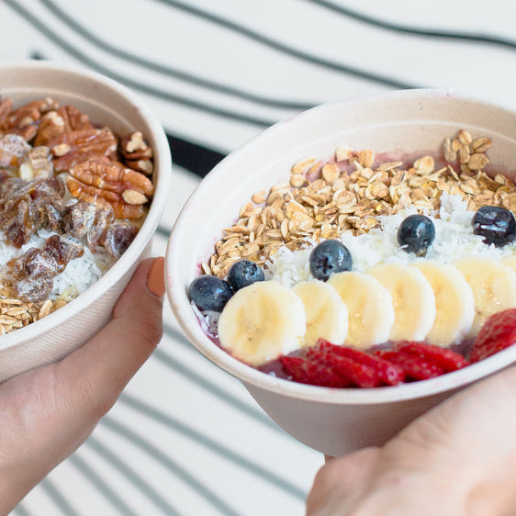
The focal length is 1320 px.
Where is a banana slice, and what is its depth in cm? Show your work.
Location: (263, 322)
Endpoints: (223, 345), (300, 302)
Apparent size = sqrt((300 - 223)^2 + (345 - 302)^2) = 88 px
Actual size: about 3.0 cm
Distance from the camera = focal length * actual size / apparent size = 1320 * 3.0 / 88 = 45.0 cm
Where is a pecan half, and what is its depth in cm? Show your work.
Location: (110, 185)
Endpoints: (71, 172), (146, 198)
Apparent size = sqrt((146 - 71)^2 + (198 - 172)^2) = 79 px
Actual size: about 3.2 cm
Distance from the camera = focal length * actual size / apparent size = 1320 * 3.2 / 79 = 53.5 cm
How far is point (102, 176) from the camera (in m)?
0.522
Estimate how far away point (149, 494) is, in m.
0.710
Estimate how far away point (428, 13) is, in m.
0.612
